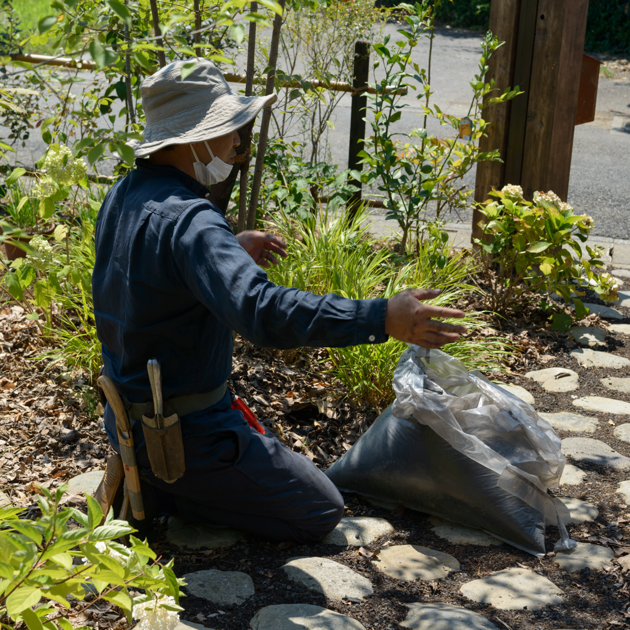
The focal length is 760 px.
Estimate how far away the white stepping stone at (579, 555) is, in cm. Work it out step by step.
Endpoints: (553, 559), (613, 553)
Physical span ≈ 18.5 cm
Span in the image = sqrt((613 - 553)^2 + (559 - 553)^2) = 60 px
Depth = focal length * physical span / span in the image = 760 * 18.5 / 60 = 234.3 cm
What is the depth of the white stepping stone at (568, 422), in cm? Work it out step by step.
Endpoints: (540, 416), (598, 420)
Physical span ≈ 25.3 cm
Span in the image = sqrt((598 - 540)^2 + (420 - 416)^2) = 58 px
Depth = focal length * physical span / span in the image = 760 * 25.3 / 58 = 331.5 cm
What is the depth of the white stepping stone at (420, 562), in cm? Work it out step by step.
Endpoints: (371, 563), (458, 561)
Physical span ≈ 26.3 cm
Span in the image = sqrt((458 - 371)^2 + (563 - 561)^2) = 87 px
Depth = focal length * physical span / span in the image = 760 * 26.3 / 87 = 229.7 cm
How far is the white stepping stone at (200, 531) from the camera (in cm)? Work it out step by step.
Endpoints: (168, 522), (244, 538)
Physical span ≈ 24.9 cm
Span in the image = sqrt((244 - 168)^2 + (538 - 522)^2) = 78 px
Depth = focal length * physical span / span in the image = 760 * 24.9 / 78 = 242.6 cm
